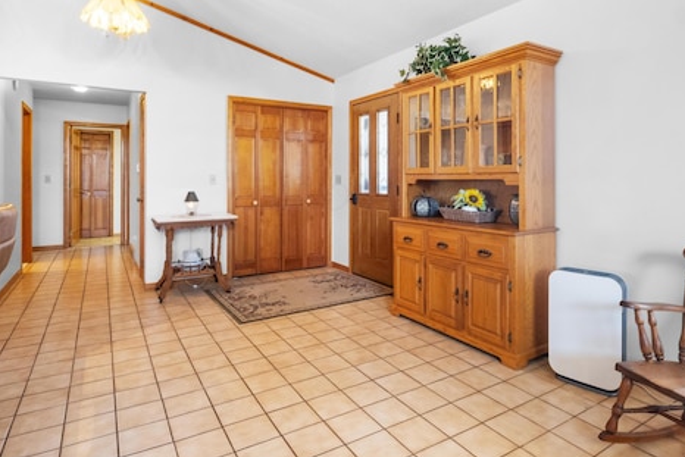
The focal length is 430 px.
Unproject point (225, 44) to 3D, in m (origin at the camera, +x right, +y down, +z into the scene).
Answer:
(-1.41, -2.25, 5.20)

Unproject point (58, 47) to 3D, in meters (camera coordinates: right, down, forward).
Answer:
(-2.85, -1.84, 4.39)

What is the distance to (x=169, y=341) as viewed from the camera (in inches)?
138

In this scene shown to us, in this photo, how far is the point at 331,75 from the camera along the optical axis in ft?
18.8

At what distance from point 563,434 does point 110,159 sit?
31.3ft

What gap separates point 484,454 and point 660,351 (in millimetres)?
1004

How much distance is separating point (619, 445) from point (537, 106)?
2042mm

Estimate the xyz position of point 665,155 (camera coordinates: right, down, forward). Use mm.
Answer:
(1910, -438, 2434)

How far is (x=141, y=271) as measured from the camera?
18.1ft

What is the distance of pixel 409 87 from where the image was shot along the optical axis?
3795 mm

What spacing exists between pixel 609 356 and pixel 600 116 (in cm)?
151

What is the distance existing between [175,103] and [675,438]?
17.1 ft

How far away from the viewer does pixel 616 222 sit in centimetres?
273

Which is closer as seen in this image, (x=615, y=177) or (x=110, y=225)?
(x=615, y=177)

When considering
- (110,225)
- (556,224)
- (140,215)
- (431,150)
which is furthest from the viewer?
(110,225)

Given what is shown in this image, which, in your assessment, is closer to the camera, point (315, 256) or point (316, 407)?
point (316, 407)

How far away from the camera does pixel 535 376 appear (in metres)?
2.81

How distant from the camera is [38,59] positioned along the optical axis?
14.2ft

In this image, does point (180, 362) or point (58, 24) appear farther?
point (58, 24)

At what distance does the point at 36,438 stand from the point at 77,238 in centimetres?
762

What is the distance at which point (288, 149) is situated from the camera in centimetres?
574

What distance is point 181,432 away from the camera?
2.29 m

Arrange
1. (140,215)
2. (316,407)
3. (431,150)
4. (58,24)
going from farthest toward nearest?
(140,215) > (58,24) > (431,150) > (316,407)
